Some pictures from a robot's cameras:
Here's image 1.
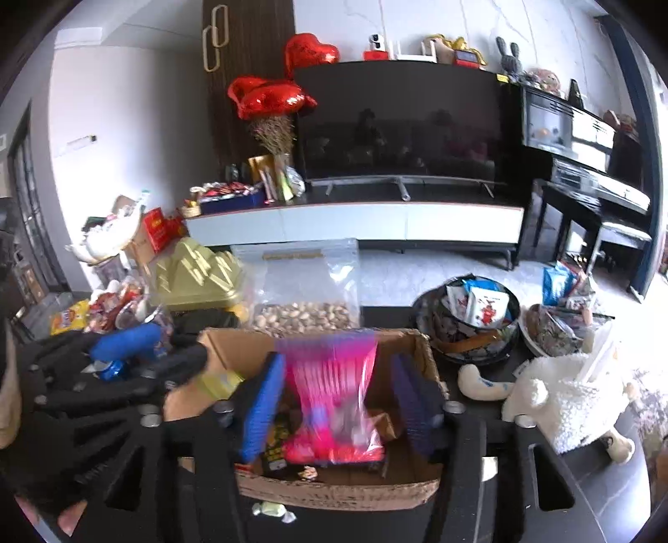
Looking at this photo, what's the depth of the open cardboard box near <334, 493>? ~0.128 m
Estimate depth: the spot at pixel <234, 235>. ~1.378 m
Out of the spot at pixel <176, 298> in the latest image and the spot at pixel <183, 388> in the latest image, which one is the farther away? The spot at pixel <176, 298> in the latest image
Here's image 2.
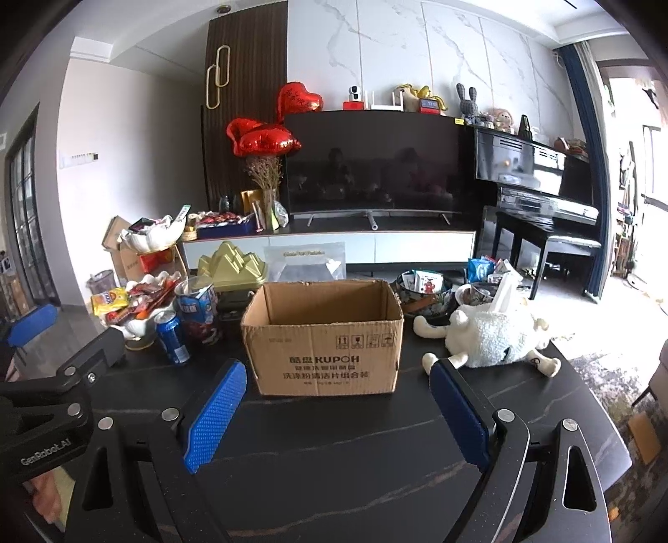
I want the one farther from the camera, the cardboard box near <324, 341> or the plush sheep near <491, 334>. The plush sheep
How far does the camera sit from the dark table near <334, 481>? ~0.275 m
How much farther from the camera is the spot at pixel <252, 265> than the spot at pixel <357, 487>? ~0.357 m
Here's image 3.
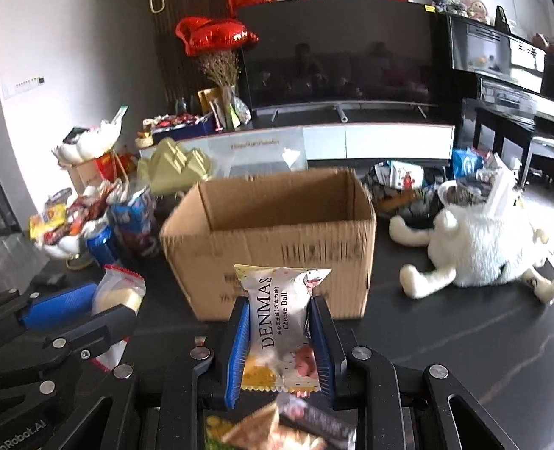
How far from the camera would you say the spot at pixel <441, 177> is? ~1.395 m
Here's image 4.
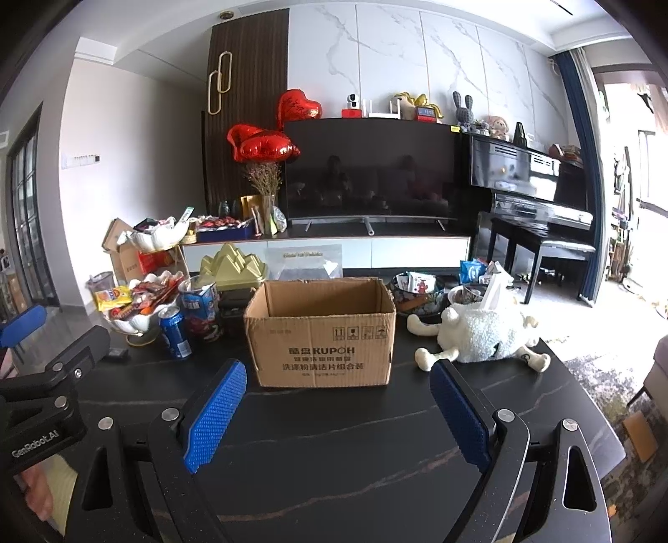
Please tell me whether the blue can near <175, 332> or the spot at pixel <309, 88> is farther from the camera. The spot at pixel <309, 88>
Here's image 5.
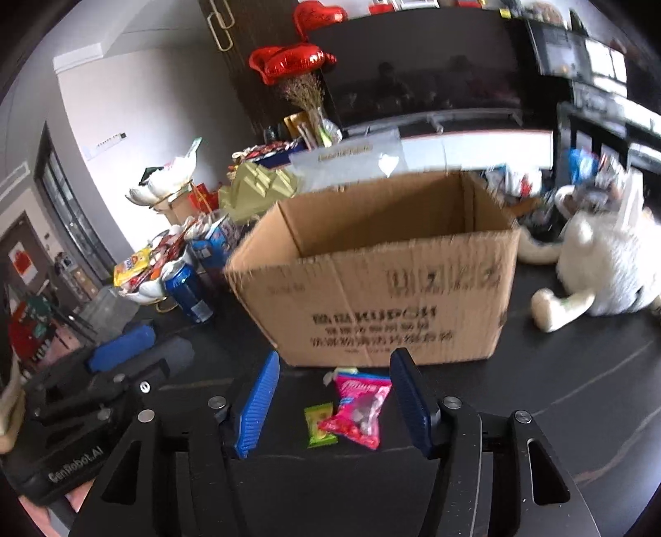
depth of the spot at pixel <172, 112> ~1.848 m
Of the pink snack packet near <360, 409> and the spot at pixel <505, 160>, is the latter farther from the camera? Yes
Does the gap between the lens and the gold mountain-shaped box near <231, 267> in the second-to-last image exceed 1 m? No
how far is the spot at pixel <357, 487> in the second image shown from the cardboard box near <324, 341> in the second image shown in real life ~0.214 m
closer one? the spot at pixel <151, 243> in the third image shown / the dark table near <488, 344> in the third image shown The dark table near <488, 344> in the third image shown
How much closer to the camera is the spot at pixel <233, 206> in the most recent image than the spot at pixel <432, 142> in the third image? 0.776 m
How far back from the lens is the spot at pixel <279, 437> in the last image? ~0.236 m
